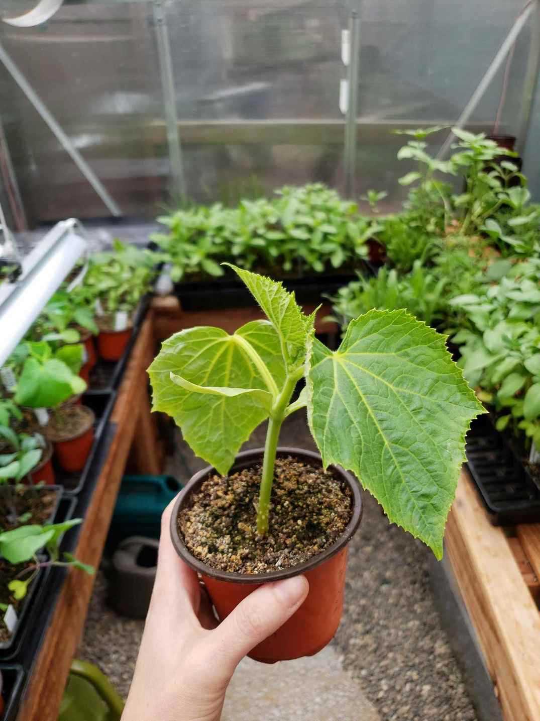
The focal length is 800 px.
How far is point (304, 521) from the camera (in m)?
0.446
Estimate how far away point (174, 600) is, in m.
0.466
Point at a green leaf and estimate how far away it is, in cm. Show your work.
Position in the image: (394, 416)
Edges: (359, 319), (441, 554)
Span in the image = sqrt((441 - 359)**2 + (554 - 319)**2) = 249 px
Real span ~ 11.8 cm
Depth = focal length * real span / span in the image = 800 * 11.8 / 249 = 37.9 cm
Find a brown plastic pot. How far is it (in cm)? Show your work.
Position in the image: (315, 570)
Edges: (211, 466), (322, 648)
Span in the image = sqrt((322 - 211)**2 + (648 - 466)**2) = 213 px
Real span ~ 12.1 cm
Depth = focal length * real span / span in the image = 800 * 12.1 / 213 = 45.4 cm
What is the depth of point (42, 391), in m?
0.634
